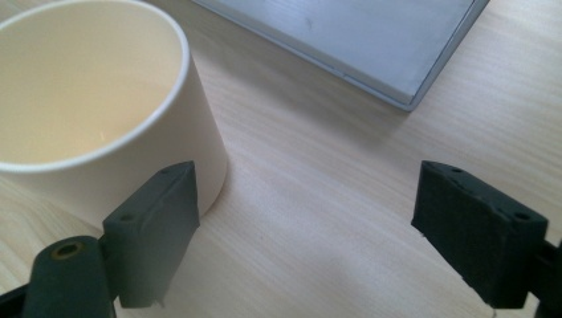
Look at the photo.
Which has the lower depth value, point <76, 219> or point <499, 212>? point <499, 212>
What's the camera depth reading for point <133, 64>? 5.7 inches
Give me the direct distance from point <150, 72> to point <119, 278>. 4.5 inches
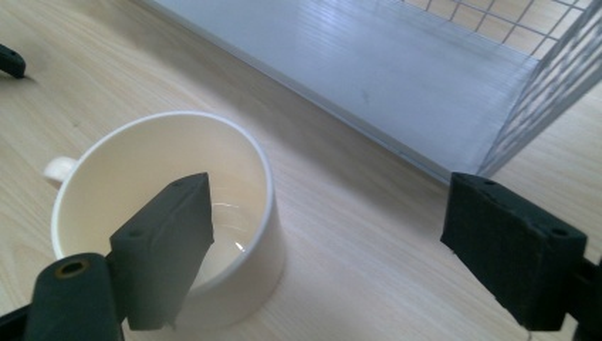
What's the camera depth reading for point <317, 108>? 10.0 inches
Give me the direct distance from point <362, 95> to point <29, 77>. 11.5 inches
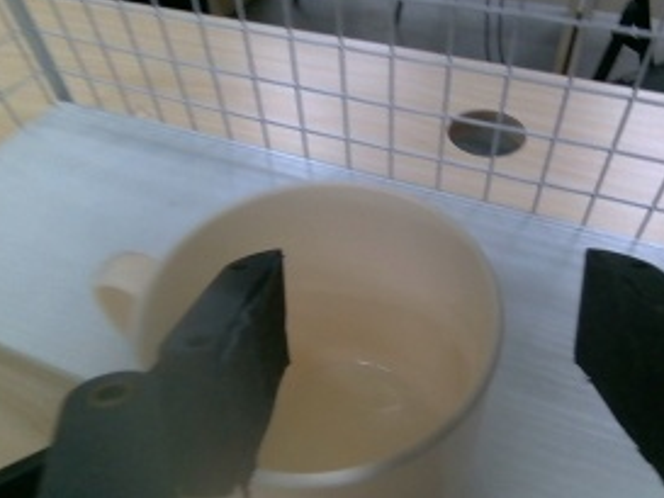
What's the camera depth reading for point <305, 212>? 5.9 inches
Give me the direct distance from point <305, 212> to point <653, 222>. 8.1 inches
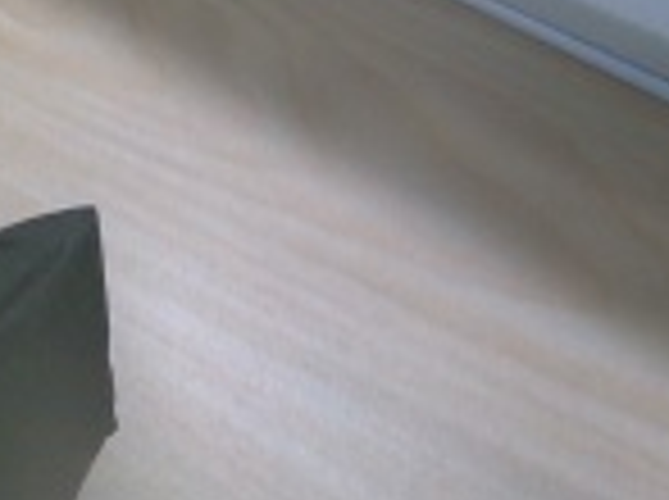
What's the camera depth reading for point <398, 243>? 6.8 inches
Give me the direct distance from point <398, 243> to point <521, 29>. 2.2 inches
